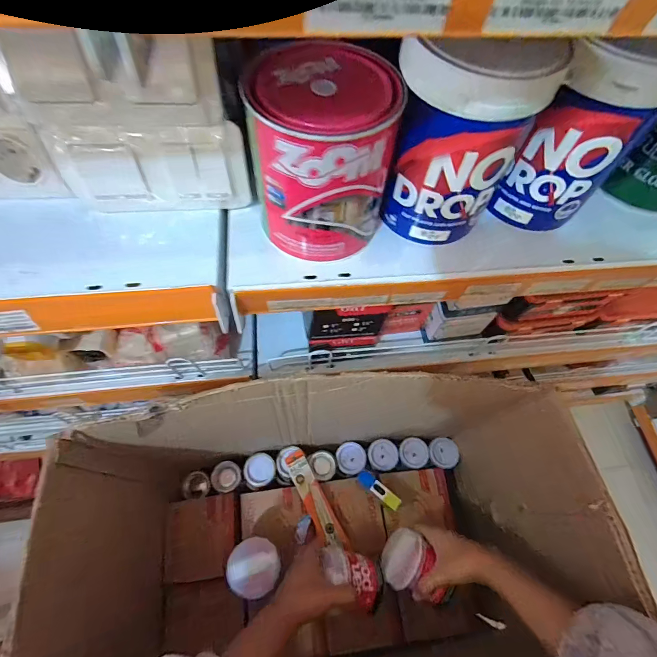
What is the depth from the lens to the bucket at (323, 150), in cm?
28.7
